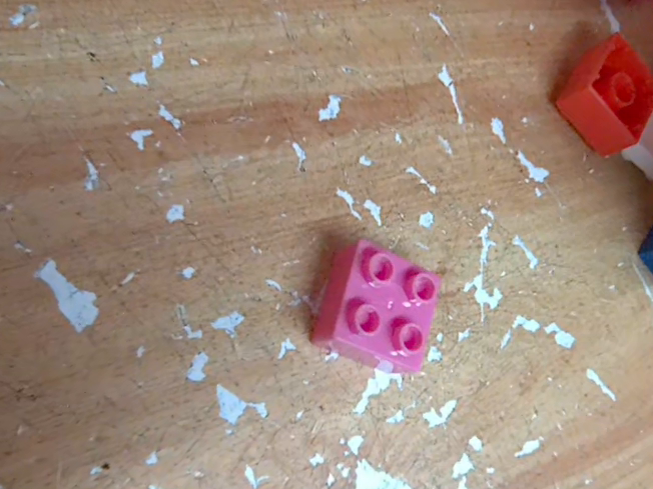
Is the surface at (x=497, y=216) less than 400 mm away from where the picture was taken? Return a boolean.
True
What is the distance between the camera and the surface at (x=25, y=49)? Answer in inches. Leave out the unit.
8.0
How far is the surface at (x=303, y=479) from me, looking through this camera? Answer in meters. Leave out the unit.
0.209
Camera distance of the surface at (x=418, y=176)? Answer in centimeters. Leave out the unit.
24.8
